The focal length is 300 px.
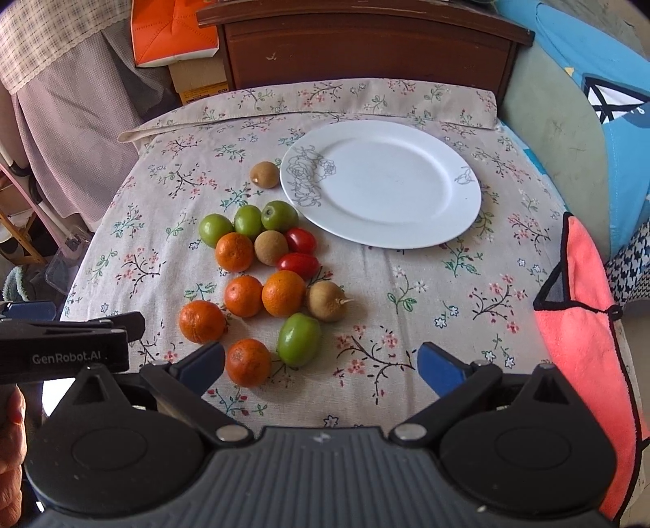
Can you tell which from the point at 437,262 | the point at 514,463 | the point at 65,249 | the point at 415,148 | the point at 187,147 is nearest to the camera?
the point at 514,463

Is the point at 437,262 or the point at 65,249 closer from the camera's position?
the point at 437,262

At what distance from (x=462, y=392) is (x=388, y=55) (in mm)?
449

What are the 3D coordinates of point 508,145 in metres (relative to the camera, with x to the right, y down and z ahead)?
(0.277, -0.189, 0.354)

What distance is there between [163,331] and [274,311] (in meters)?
0.097

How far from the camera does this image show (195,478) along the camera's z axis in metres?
0.041

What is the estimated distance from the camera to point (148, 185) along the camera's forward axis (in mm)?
318

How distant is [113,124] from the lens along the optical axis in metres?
0.432

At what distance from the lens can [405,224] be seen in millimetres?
257

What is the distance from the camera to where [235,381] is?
183 millimetres

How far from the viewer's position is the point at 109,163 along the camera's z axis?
1.603ft

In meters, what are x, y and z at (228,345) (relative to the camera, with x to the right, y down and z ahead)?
(-0.067, 0.053, 0.210)

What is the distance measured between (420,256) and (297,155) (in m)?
0.165

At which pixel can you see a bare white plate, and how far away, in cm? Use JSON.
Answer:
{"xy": [390, 187], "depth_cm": 28.9}

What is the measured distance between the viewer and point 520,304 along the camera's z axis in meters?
0.218

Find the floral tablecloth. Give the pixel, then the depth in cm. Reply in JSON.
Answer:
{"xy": [427, 305], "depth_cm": 22.2}

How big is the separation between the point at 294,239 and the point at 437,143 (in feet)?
0.720

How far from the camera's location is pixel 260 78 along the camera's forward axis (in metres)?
0.380

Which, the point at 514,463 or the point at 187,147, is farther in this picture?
the point at 187,147
